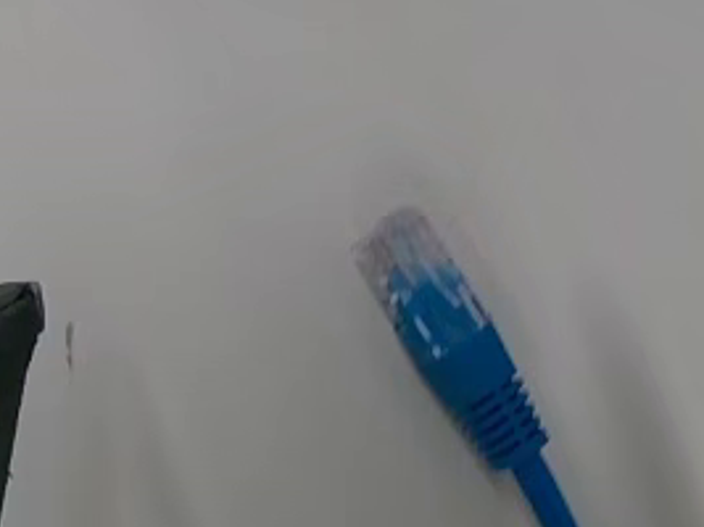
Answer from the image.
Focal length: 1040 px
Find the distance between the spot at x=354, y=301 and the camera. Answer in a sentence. The scene depth at the spot at x=354, y=301 is 16.7cm.
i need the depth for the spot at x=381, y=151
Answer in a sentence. The camera's distance to the spot at x=381, y=151 comes out to 17.1cm.
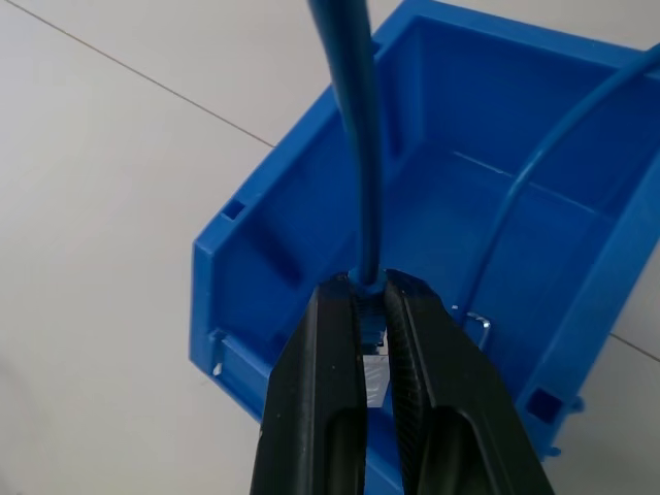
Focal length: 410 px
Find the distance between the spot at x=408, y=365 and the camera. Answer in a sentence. The scene depth at the spot at x=408, y=365 is 6.7cm.
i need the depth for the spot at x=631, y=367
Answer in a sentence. The camera's distance to the spot at x=631, y=367 comes out to 17.4cm.
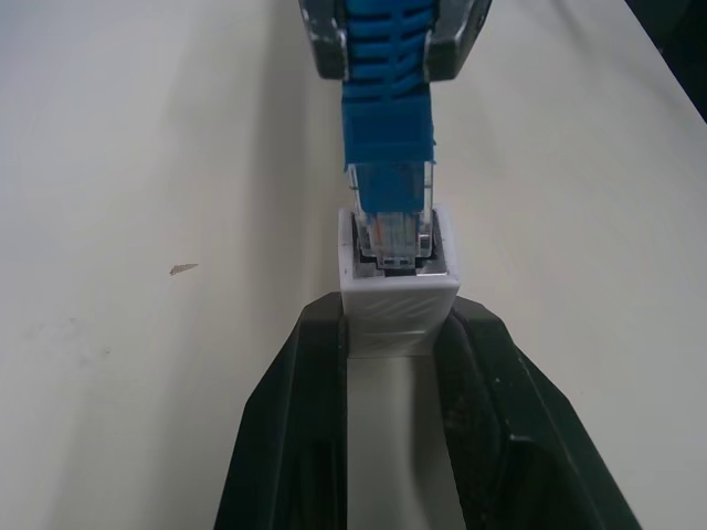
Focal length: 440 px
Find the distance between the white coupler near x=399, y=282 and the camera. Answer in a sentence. The scene depth at the white coupler near x=399, y=282 is 7.6cm.
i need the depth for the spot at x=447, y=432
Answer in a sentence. The camera's distance to the spot at x=447, y=432 comes out to 8.1cm.
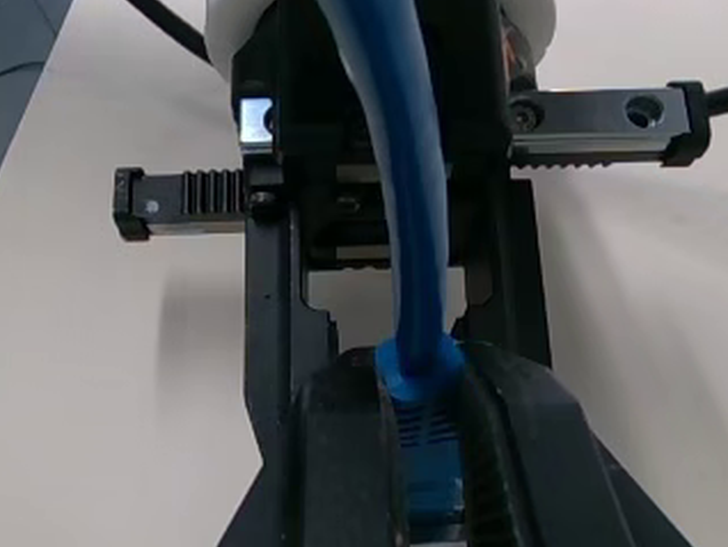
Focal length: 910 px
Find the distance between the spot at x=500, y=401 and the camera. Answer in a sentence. The scene depth at the spot at x=500, y=401 is 7.8cm.
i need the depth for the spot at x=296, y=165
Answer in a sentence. The camera's distance to the spot at x=296, y=165 comes out to 13.4cm.
